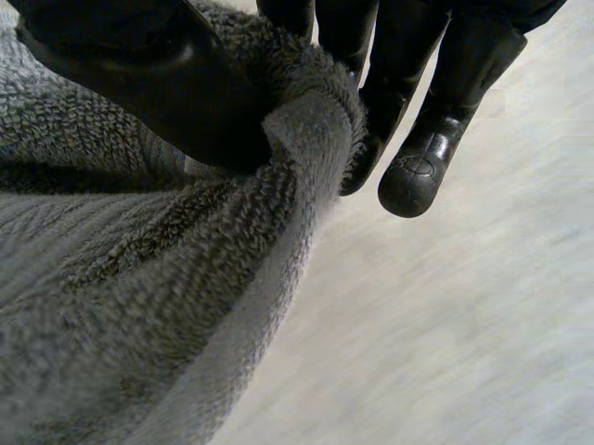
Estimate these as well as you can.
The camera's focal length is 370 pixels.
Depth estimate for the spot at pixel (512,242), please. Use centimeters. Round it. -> roughly 56 centimeters
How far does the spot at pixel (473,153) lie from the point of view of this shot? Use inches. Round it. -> roughly 23 inches
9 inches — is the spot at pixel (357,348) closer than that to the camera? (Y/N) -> N
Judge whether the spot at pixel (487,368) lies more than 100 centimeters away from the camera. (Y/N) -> N
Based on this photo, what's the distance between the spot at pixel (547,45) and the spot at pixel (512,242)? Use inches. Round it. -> roughly 13 inches
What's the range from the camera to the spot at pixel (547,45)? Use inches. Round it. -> roughly 24 inches
